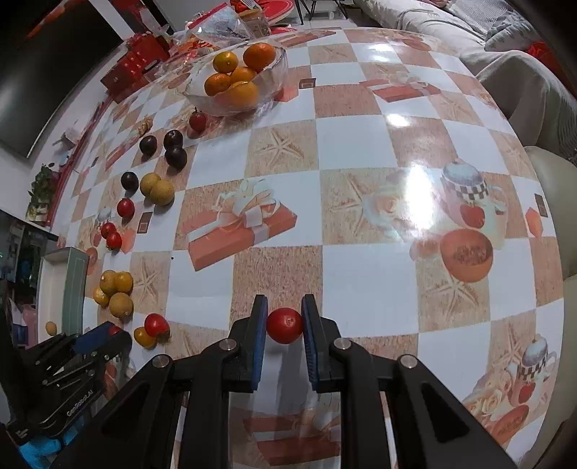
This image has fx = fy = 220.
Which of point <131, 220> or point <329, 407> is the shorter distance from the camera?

Point <329, 407>

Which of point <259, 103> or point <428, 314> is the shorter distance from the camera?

Point <428, 314>

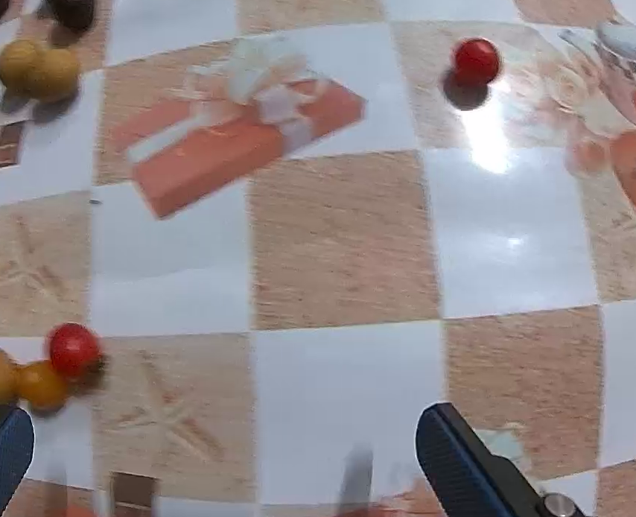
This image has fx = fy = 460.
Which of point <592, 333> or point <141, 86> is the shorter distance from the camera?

Point <592, 333>

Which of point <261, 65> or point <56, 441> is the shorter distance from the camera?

Point <56, 441>

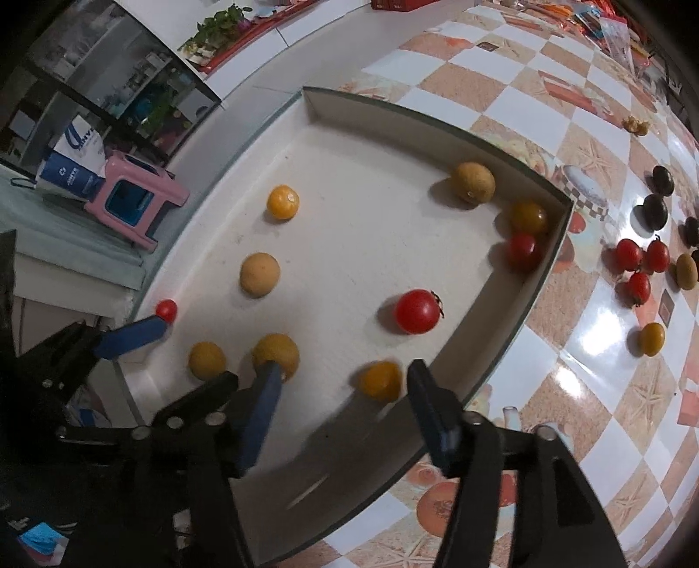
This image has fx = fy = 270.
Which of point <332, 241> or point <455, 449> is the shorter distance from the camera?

Point <455, 449>

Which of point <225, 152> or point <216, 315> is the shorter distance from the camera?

Point <216, 315>

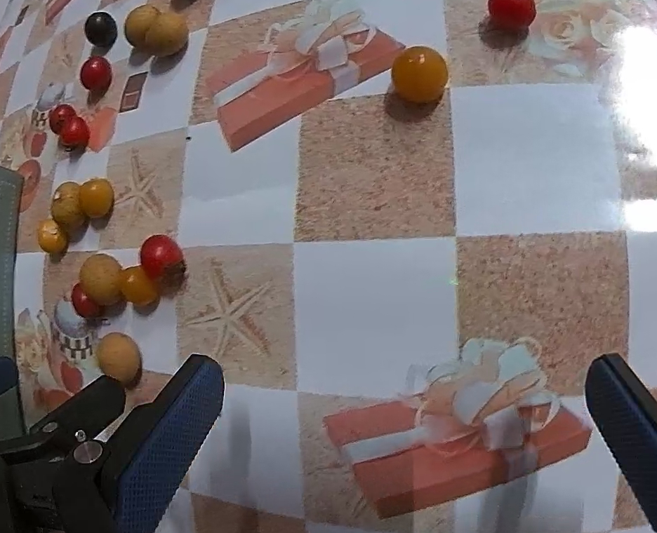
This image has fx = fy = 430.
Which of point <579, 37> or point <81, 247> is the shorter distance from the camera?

Point <579, 37>

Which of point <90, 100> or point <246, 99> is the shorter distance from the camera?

Point <246, 99>

